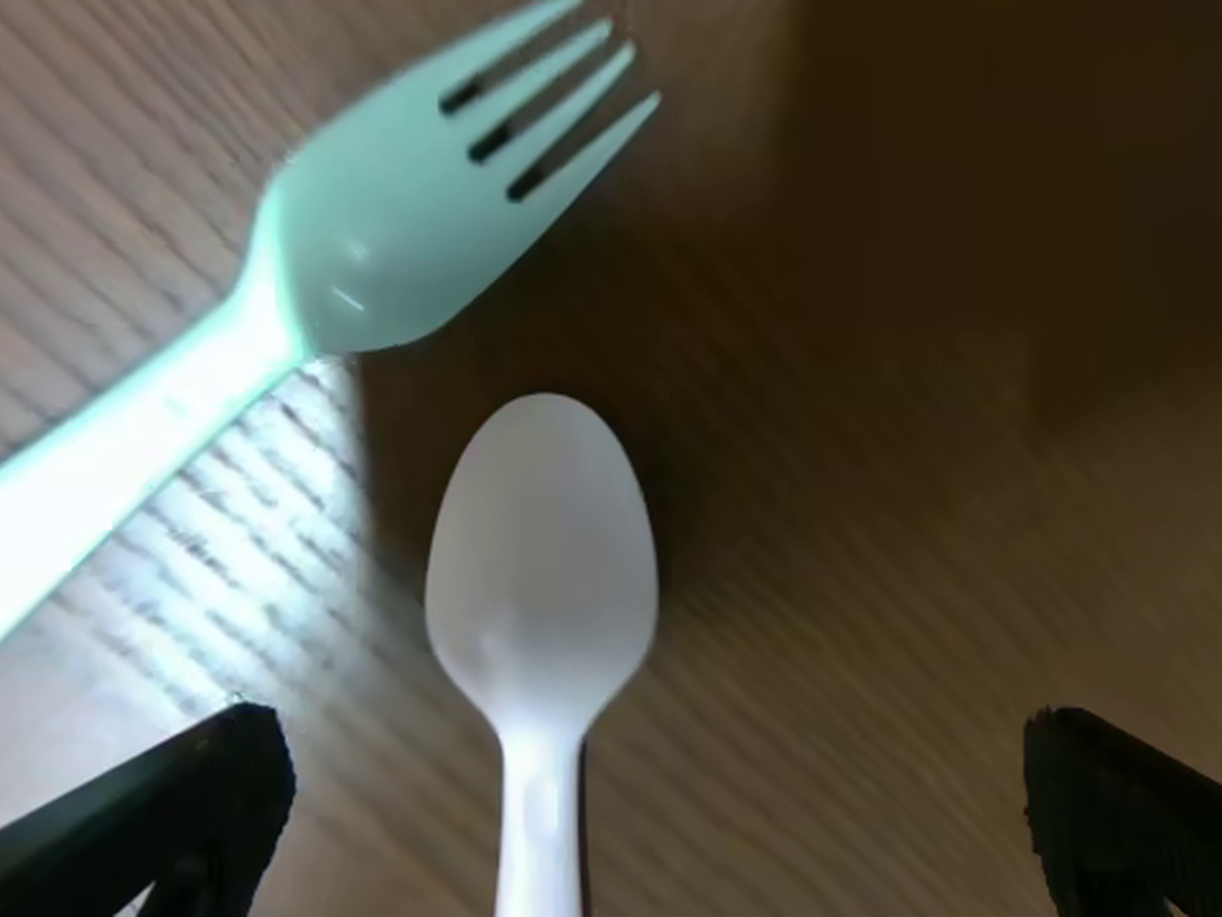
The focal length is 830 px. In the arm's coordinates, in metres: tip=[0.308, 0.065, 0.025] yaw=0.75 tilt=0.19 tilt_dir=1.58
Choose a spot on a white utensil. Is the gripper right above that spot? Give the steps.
White utensil: at (543, 571)
Going straight down, the gripper lands at: (611, 603)
Gap right in the image ≈ -0.010 m
Gap up in the image ≈ 0.007 m
Image right, in the arm's axes = (cos(yaw), sin(yaw)) = (cos(0.75), sin(0.75)) = (0.732, 0.682)
Image up, in the arm's axes = (-sin(yaw), cos(yaw)) = (-0.682, 0.732)
Move = gap right * image right + gap up * image up = -0.010 * (0.732, 0.682) + 0.007 * (-0.682, 0.732) = (-0.012, -0.002) m
New position = tip + move = (0.308, 0.065) + (-0.012, -0.002) = (0.296, 0.063) m
Length of the move = sqrt((-0.012)^2 + (-0.002)^2) = 0.012 m
Lined up (within 0.02 m)? 0.012 < 0.02, so yes
